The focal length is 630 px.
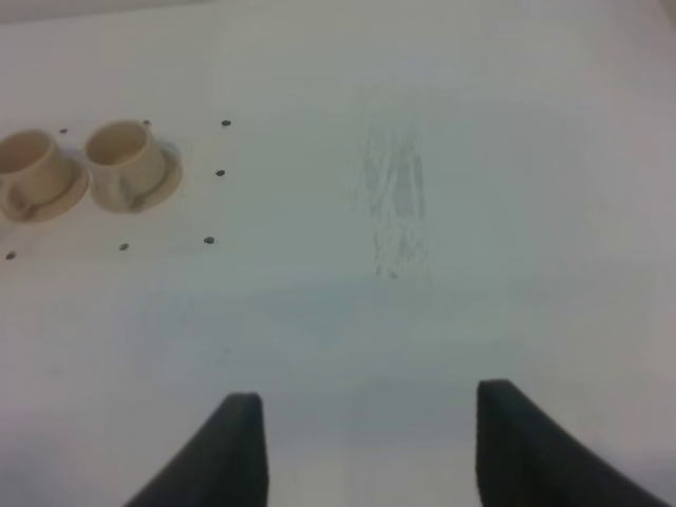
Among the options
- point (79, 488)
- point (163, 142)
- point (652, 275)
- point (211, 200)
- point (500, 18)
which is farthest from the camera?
point (500, 18)

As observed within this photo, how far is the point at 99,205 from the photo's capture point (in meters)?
0.503

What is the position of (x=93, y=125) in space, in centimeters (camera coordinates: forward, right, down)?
(57.7, -21.8, -11.9)

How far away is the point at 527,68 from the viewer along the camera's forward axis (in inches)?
22.28

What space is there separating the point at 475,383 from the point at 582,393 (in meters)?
0.059

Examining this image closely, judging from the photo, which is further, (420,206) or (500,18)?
(500,18)

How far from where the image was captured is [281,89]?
0.584 m

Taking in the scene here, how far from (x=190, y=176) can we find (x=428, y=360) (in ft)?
0.831

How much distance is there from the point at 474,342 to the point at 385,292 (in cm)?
6.8

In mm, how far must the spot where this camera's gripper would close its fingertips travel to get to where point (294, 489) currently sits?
247

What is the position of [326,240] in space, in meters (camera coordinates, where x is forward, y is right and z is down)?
(0.461, -0.007, -0.013)

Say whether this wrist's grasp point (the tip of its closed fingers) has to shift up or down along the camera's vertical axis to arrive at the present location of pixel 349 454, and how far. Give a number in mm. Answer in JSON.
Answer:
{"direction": "down", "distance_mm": 79}

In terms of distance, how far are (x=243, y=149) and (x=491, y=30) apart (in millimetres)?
268

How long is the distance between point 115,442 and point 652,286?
1.258ft

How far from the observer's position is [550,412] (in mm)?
362

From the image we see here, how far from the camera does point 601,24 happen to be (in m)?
0.596

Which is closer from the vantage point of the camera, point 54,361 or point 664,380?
point 664,380

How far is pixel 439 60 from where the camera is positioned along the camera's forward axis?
588 mm

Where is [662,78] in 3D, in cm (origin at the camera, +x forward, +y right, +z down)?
(53.7, 27.3, -15.0)

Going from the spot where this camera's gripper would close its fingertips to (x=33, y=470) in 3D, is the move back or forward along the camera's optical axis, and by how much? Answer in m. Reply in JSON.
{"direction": "back", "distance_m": 0.028}

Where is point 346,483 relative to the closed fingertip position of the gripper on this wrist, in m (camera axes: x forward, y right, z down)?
(0.227, 0.001, 0.091)

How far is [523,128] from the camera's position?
0.517 metres

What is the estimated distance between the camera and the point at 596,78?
0.547m

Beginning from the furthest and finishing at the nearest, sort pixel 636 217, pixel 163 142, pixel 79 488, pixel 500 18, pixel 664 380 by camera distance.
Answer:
pixel 500 18 > pixel 163 142 > pixel 636 217 > pixel 664 380 > pixel 79 488

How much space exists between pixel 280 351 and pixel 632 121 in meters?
0.333

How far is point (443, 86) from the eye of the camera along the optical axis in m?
0.563

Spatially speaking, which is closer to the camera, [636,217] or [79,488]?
[79,488]
